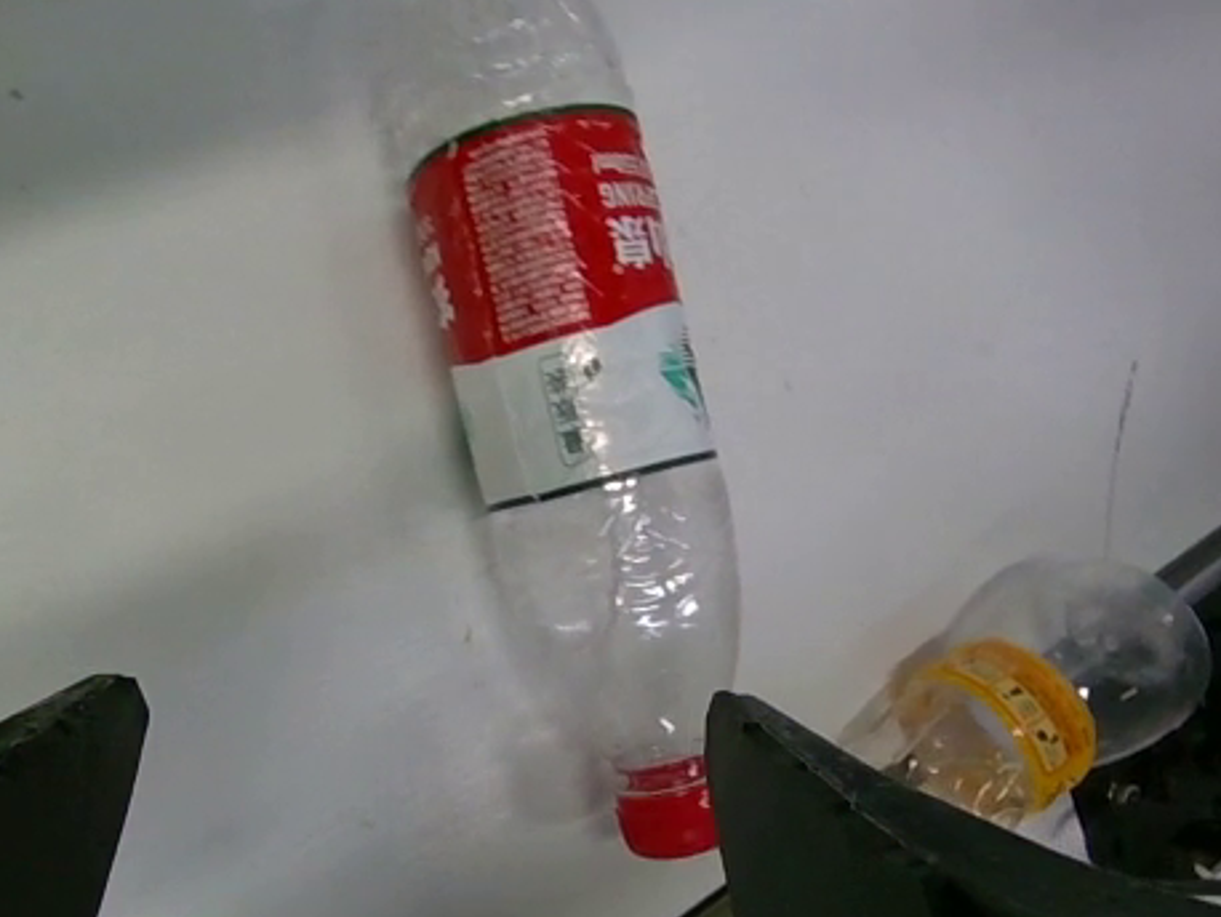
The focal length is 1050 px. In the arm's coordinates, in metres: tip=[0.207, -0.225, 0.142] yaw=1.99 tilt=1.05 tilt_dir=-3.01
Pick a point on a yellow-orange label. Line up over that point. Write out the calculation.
Yellow-orange label: pixel (1030, 697)
Where the gripper would land: (206, 704)
Offset right in the image ≈ 0.244 m
Offset up in the image ≈ 0.004 m
Image right, in the arm's axes = (cos(yaw), sin(yaw)) = (cos(1.99), sin(1.99)) = (-0.407, 0.913)
Image up, in the arm's axes = (-sin(yaw), cos(yaw)) = (-0.913, -0.407)
Move = offset right × image right + offset up × image up = 0.244 × (-0.407, 0.913) + 0.004 × (-0.913, -0.407) = (-0.103, 0.221) m
Goal = tip + move = (0.207, -0.225) + (-0.103, 0.221) = (0.104, -0.004) m
Length of the move = √((-0.103)² + 0.221²) = 0.244 m
Lined up before moving (within 0.02 m)? 0.244 ≥ 0.02, so no
